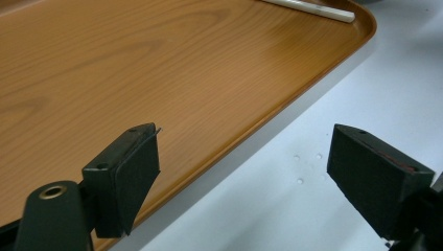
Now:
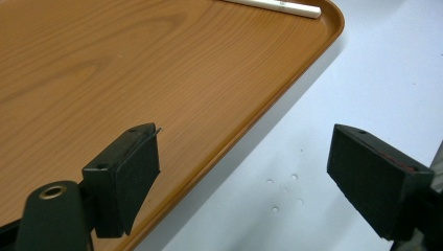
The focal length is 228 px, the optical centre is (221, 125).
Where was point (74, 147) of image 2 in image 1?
[129, 110]
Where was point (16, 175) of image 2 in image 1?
[81, 126]
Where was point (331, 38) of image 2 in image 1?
[362, 41]
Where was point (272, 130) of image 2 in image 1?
[299, 114]
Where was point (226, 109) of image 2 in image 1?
[260, 92]
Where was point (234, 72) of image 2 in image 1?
[269, 63]
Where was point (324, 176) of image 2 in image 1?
hidden
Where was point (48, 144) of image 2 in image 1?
[108, 105]
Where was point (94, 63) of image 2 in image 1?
[148, 44]
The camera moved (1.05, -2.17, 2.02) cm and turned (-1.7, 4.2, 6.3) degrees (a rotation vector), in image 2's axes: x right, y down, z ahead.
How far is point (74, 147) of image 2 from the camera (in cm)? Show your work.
Same point in image 1: (129, 110)
Lens distortion: small
Corrected for the turn = (129, 110) rotated by (1.7, -4.2, -6.3) degrees = (107, 114)
Parallax in x = 107 − 74 = 33 px
Pixels from centre = 107 − 221 = -114 px
Depth = (focal length × move right − pixels from centre × move ahead) ÷ parallax = (228 × 1.05 − (-114) × 2.02) ÷ 33 = (239.4 − (-230.28)) ÷ 33 = 469.68 ÷ 33 = 14.2 cm
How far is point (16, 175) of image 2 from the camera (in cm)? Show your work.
Same point in image 1: (81, 126)
Lens distortion: small
Corrected for the turn = (81, 126) rotated by (1.7, -4.2, -6.3) degrees = (58, 136)
Parallax in x = 58 − 16 = 42 px
Pixels from centre = 58 − 221 = -163 px
Depth = (focal length × move right − pixels from centre × move ahead) ÷ parallax = (228 × 1.05 − (-163) × 2.02) ÷ 42 = (239.4 − (-329.26)) ÷ 42 = 568.66 ÷ 42 = 13.5 cm
